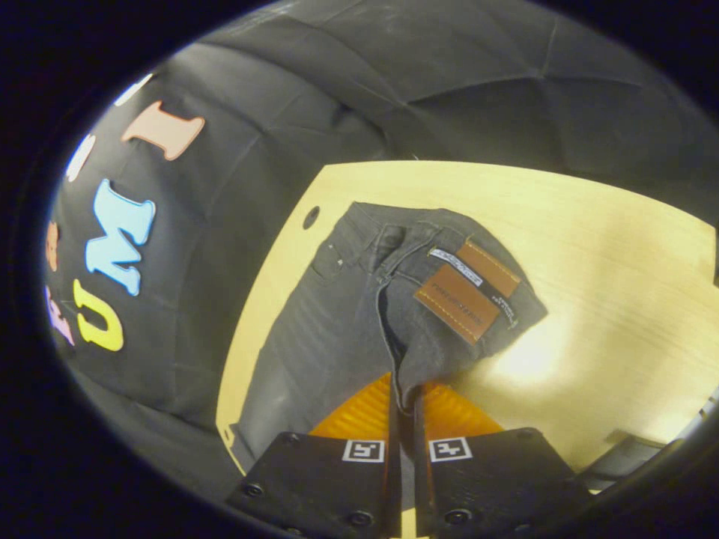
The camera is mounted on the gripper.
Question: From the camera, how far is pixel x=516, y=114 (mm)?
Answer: 325 millimetres

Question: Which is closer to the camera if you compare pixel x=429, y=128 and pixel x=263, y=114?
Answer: pixel x=263, y=114

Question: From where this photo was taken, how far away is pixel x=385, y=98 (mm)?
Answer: 488 millimetres

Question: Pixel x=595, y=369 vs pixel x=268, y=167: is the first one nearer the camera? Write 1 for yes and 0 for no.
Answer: 1

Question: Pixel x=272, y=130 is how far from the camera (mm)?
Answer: 449 millimetres

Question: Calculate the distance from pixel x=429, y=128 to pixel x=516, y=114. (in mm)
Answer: 259 millimetres

